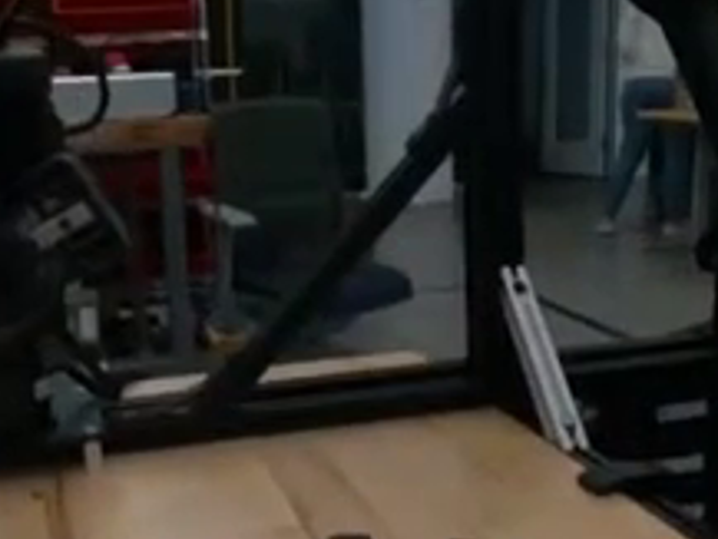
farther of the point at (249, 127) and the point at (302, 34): point at (302, 34)
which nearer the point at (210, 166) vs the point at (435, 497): point at (435, 497)
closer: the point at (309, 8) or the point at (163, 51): point at (163, 51)
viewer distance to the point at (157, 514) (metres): 0.64
